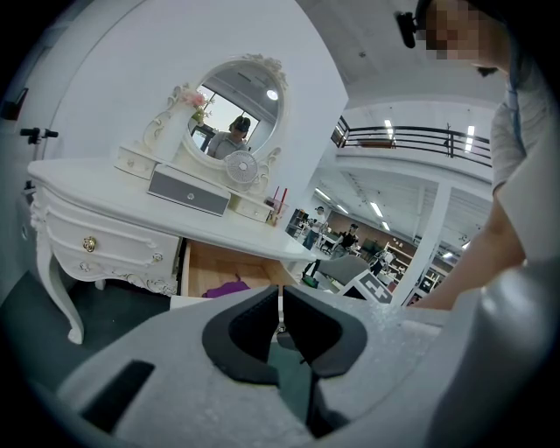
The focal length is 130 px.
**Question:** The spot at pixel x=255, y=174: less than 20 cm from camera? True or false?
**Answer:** False.

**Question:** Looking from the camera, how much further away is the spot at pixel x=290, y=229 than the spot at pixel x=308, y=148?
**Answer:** The difference in camera distance, the spot at pixel x=290, y=229 minus the spot at pixel x=308, y=148, is 391.6 cm.

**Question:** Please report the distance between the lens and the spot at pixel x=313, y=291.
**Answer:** Looking through the camera, the spot at pixel x=313, y=291 is about 8.7 cm away.

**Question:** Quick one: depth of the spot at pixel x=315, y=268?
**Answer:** From the look of it, the spot at pixel x=315, y=268 is 110.6 cm from the camera.

